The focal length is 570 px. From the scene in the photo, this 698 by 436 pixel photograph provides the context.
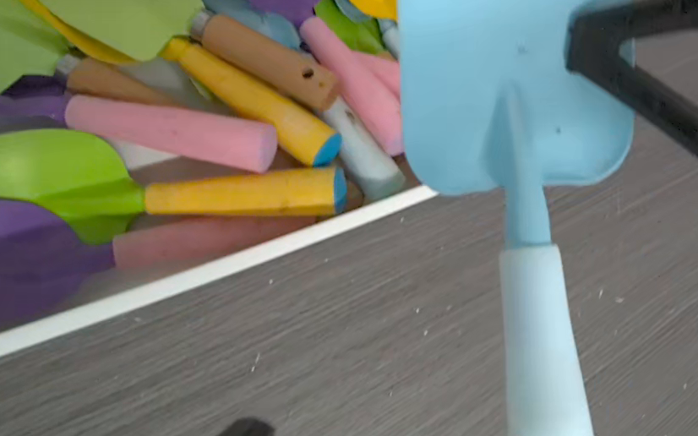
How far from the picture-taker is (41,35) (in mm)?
356

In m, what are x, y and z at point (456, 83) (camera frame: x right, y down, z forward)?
(0.029, -0.034, 0.147)

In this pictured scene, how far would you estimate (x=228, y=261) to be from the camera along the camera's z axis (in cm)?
29.9

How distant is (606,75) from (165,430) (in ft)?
0.95

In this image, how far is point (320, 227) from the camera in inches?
12.28

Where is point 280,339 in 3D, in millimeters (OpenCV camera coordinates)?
(-33, 63, 368)

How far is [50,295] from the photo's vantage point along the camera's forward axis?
1.081 ft

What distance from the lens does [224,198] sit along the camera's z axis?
0.33 meters

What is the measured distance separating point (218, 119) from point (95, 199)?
2.89 inches

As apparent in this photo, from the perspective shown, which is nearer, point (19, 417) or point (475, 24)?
point (475, 24)

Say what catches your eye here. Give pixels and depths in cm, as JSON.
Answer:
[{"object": "shovel", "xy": [505, 40], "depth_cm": 14.9}]

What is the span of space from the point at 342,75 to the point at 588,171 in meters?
0.23

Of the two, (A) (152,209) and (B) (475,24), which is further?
(A) (152,209)

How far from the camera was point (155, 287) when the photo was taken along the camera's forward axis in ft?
0.95

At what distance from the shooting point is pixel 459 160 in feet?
0.49

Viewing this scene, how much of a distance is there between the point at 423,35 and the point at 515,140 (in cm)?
3.5

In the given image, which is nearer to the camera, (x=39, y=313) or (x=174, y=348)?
(x=39, y=313)

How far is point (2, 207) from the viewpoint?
338 millimetres
